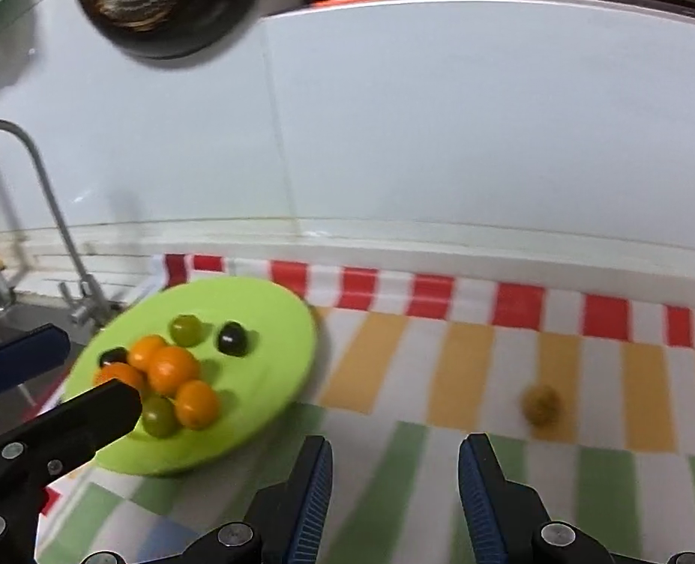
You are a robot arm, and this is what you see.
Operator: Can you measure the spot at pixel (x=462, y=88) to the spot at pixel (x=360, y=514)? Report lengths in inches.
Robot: 11.5 inches
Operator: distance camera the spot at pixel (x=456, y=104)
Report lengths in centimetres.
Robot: 31.7 centimetres
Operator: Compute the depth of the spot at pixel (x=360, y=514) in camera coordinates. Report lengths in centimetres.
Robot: 23.3 centimetres
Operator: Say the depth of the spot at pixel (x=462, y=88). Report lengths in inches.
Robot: 12.1 inches
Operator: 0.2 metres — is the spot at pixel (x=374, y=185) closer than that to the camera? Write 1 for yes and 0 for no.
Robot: 0
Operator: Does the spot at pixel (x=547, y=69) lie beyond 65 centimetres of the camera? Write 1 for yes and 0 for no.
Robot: 0
